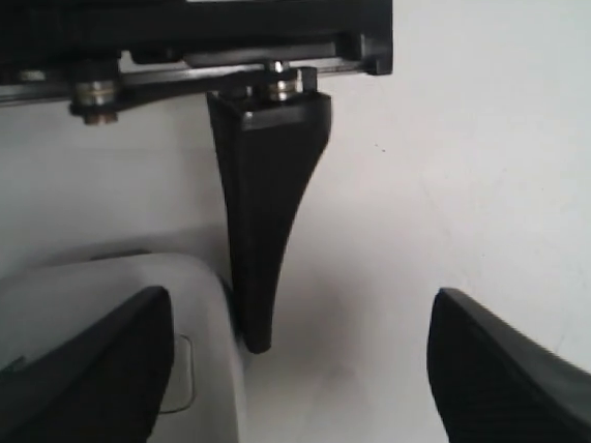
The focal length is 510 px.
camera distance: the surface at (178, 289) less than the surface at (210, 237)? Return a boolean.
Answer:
true
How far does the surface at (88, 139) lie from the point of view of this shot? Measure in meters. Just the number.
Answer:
0.181
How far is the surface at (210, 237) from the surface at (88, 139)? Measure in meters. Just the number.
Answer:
0.058
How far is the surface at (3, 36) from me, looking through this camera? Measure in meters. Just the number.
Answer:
0.081
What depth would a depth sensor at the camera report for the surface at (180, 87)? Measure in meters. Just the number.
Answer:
0.105
